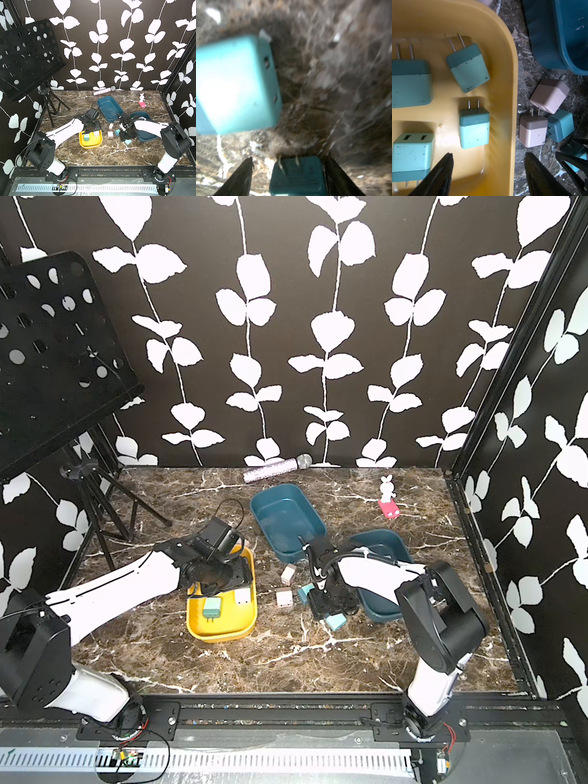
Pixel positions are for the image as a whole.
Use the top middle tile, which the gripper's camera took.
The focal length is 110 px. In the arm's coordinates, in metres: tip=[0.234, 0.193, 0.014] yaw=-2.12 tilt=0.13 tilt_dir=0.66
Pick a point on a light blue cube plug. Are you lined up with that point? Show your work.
Light blue cube plug: pixel (226, 85)
Spot straight below the gripper: (287, 162)
Gap right in the picture ≈ -0.023 m
Gap up in the picture ≈ 0.072 m
Picture right, in the arm's axes = (cos(yaw), sin(yaw)) = (cos(-2.12), sin(-2.12)) = (-0.522, -0.853)
Picture up, in the arm's axes = (-sin(yaw), cos(yaw)) = (0.853, -0.522)
Move = gap right · picture right + gap up · picture up = -0.023 · (-0.522, -0.853) + 0.072 · (0.853, -0.522) = (0.073, -0.018) m
New position = tip + move = (0.234, 0.193) + (0.073, -0.018) = (0.307, 0.175) m
Distance to move = √(0.073² + (-0.018)²) = 0.075 m
Lined up (within 0.02 m)? 0.075 ≥ 0.02, so no
